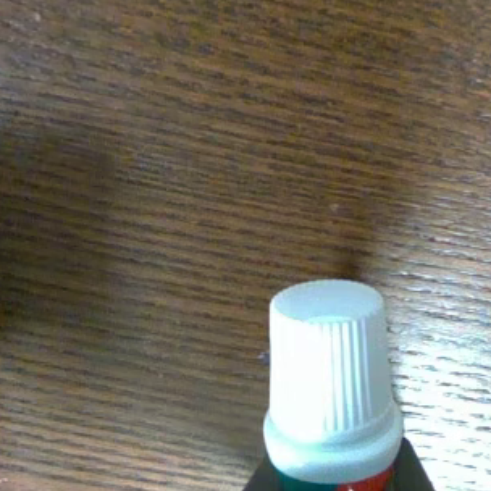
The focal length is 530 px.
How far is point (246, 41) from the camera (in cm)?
7.2
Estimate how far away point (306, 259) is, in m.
0.083
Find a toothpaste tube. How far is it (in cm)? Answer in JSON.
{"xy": [333, 423], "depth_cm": 7.0}
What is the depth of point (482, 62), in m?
0.074
